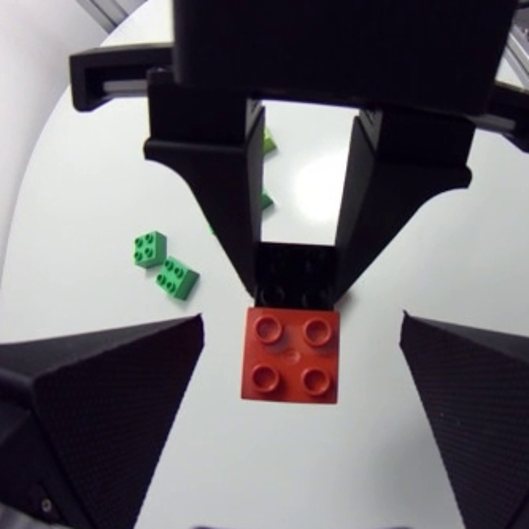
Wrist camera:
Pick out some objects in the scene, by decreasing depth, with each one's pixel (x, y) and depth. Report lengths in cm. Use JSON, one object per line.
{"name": "green toy brick", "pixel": [150, 250], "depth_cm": 35.0}
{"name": "green toy brick", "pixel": [175, 278], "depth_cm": 32.9}
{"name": "red toy brick", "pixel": [289, 355], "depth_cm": 11.0}

